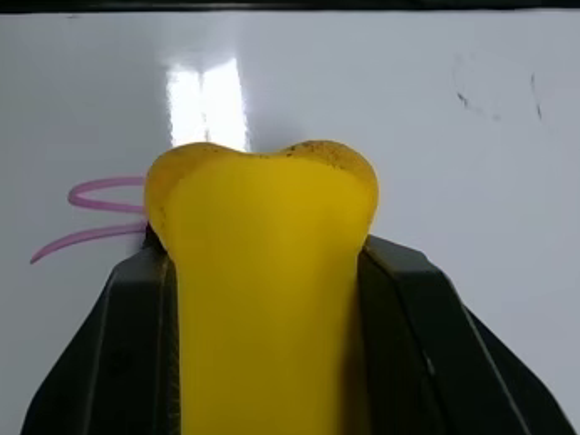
the depth at the thin red drawing @ (x=94, y=231)?
Answer: 0.10 metres
What's the extra depth of the spot at (x=404, y=64) beyond the spot at (x=19, y=186)?
Answer: 0.02 metres
What distance is there between the spot at (x=404, y=64) and the spot at (x=260, y=378)?
Answer: 0.07 metres
distance from camera to the yellow eraser @ (x=260, y=358)?
Answer: 0.09 metres
How far away from the viewer does the spot at (x=150, y=119) sit?
Answer: 0.11 metres
What is the Euclidean distance between the thin red drawing @ (x=94, y=231) and the yellow eraser @ (x=260, y=358)?
Answer: 0.04 metres
Looking at this photo, what's the depth of the spot at (x=260, y=378)?
Answer: 0.09 metres
